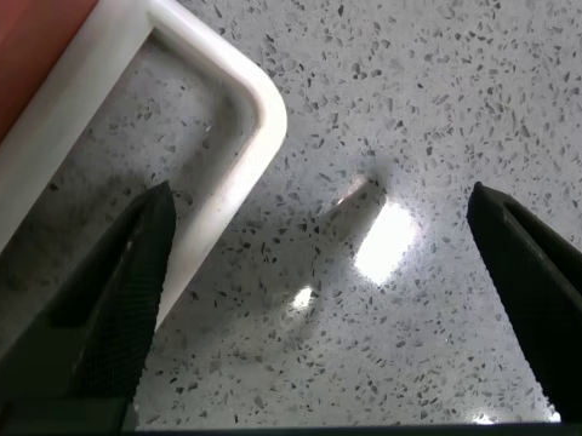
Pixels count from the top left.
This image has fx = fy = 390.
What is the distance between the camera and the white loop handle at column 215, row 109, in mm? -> roughly 142 mm
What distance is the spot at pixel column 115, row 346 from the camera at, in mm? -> roughly 80 mm
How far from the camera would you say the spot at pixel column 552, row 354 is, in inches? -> roughly 3.5 in
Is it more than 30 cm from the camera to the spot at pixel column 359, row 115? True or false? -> false
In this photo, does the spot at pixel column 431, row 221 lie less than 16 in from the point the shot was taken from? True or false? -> true
